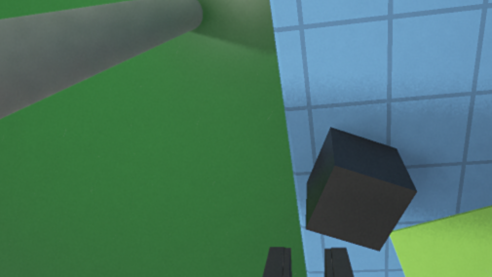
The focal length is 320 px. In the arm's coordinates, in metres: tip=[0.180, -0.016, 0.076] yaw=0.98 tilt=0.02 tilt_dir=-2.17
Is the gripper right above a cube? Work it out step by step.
Cube: at (357, 190)
Where the gripper would land: (310, 151)
Gap right in the picture: about 0.023 m
Gap up in the picture: about 0.003 m
Picture right, in the arm's axes = (cos(yaw), sin(yaw)) = (cos(0.98), sin(0.98)) = (0.557, 0.830)
Picture up, in the arm's axes = (-sin(yaw), cos(yaw)) = (-0.830, 0.557)
Move = gap right * picture right + gap up * picture up = 0.023 * (0.557, 0.830) + 0.003 * (-0.830, 0.557) = (0.010, 0.021) m
Goal = tip + move = (0.180, -0.016) + (0.010, 0.021) = (0.190, 0.005) m
Length of the move = sqrt(0.010^2 + 0.021^2) = 0.023 m
Lined up (within 0.02 m)? 0.023 >= 0.02, so no
